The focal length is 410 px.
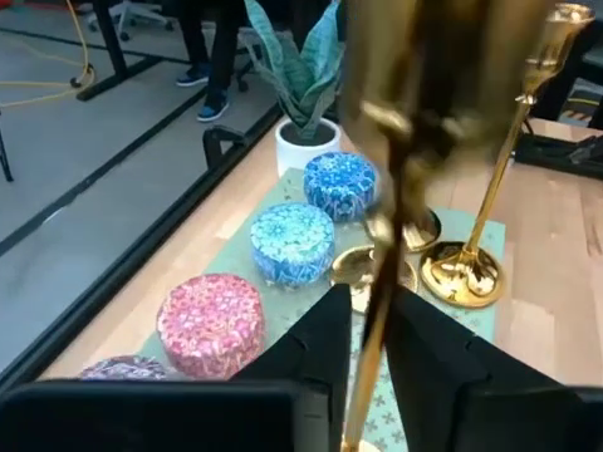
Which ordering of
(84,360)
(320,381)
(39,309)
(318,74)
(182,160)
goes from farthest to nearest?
(182,160) > (39,309) > (318,74) > (84,360) > (320,381)

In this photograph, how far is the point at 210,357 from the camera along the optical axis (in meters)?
0.232

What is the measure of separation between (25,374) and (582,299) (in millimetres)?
611

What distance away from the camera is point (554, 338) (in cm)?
43.1

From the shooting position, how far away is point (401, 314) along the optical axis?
0.084m

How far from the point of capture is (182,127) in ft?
8.107

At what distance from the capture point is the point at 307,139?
596 millimetres

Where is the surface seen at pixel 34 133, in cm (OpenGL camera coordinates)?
(-151.5, 52.5, -240.3)

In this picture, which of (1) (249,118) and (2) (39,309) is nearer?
(2) (39,309)

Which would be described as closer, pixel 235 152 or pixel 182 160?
pixel 235 152

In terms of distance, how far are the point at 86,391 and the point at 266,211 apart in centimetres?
28.3

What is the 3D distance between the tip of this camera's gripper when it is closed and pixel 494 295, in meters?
0.233

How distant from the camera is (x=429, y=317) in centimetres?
8.1

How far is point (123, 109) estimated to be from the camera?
8.632 ft

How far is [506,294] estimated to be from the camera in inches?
18.77

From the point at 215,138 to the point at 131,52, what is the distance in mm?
3104

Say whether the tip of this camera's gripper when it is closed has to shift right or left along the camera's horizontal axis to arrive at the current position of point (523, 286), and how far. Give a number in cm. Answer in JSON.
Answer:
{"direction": "right", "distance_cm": 25.8}

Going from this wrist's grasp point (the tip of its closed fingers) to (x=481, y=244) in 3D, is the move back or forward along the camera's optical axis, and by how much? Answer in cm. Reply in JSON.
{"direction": "forward", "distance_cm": 24.2}

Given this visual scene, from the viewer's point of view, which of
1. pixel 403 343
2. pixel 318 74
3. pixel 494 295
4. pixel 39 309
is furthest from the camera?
pixel 39 309

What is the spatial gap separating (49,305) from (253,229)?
1.536 metres

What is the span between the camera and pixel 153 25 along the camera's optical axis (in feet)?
12.334

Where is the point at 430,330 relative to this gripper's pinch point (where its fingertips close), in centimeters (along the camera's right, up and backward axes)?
(0.7, 0.1, 3.4)

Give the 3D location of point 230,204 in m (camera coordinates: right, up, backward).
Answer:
(-0.102, 0.032, -0.601)

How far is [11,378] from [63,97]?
9.365 feet

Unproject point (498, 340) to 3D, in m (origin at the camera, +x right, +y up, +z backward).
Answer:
(0.216, -0.126, -0.430)

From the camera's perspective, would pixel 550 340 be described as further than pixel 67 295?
No

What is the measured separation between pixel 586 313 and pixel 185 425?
550 millimetres
